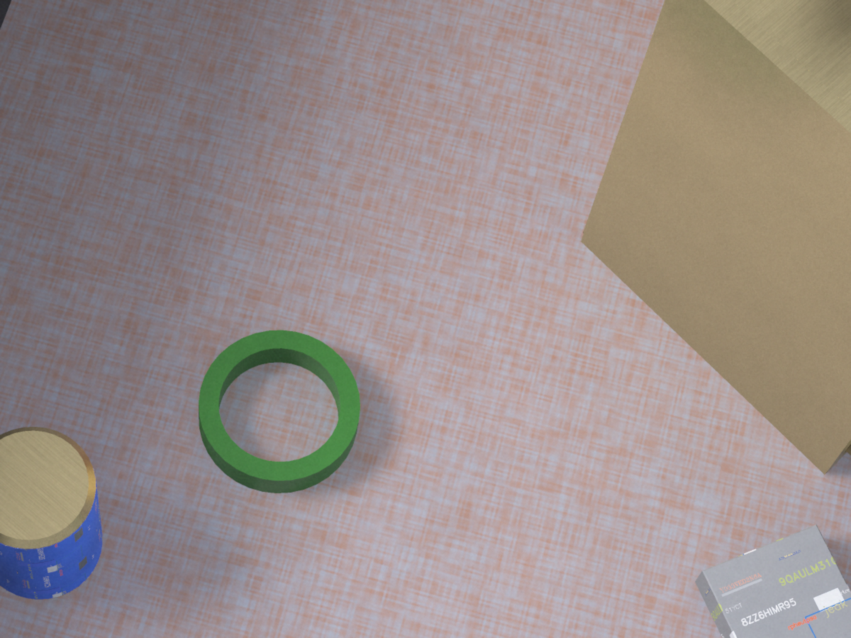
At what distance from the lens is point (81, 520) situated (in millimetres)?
1341

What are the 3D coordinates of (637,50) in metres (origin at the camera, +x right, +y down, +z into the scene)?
(0.146, -0.185, 1.620)

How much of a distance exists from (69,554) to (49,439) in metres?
0.069

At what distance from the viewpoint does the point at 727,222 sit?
4.552 ft

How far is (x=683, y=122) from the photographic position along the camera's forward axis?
4.427 ft

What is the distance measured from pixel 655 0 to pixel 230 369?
1.356ft

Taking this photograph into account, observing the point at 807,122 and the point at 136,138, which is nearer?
the point at 807,122

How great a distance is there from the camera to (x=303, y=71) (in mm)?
1591

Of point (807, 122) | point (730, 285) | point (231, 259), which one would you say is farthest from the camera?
point (231, 259)

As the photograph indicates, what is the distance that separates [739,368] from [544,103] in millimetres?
235

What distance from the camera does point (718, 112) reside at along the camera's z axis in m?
1.312

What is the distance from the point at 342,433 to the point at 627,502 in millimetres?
187

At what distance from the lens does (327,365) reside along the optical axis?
148.2 centimetres

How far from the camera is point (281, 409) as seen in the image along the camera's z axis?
149.3cm

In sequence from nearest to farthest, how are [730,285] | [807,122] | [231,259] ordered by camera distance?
[807,122] < [730,285] < [231,259]

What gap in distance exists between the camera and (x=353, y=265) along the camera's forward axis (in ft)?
5.043

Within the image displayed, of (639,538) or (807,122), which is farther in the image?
(639,538)

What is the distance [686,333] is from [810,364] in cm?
12.2

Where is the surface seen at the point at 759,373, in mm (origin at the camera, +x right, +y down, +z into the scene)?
(211, 34, 1485)

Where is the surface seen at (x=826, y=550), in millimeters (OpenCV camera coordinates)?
(249, 144, 1462)

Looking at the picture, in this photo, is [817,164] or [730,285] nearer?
[817,164]

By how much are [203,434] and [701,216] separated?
0.335m

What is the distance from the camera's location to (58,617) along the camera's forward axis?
1.427m
